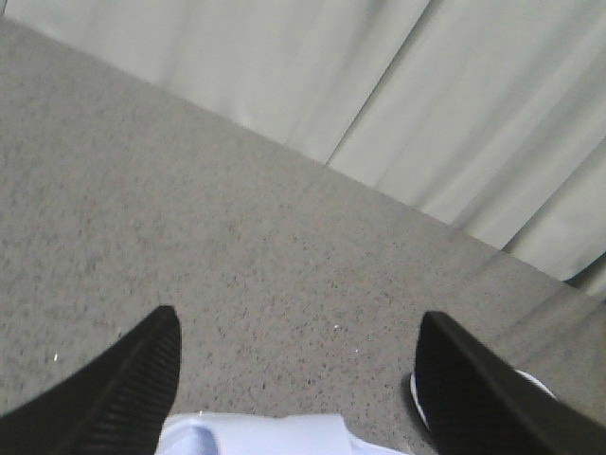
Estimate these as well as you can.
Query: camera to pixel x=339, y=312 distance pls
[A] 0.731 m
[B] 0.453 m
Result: B
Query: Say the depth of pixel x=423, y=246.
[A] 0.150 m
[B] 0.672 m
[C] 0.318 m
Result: B
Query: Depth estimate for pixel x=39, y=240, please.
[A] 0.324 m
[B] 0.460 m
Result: A
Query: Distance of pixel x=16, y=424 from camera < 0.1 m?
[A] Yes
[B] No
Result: A
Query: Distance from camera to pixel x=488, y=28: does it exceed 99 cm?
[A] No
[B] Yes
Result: A
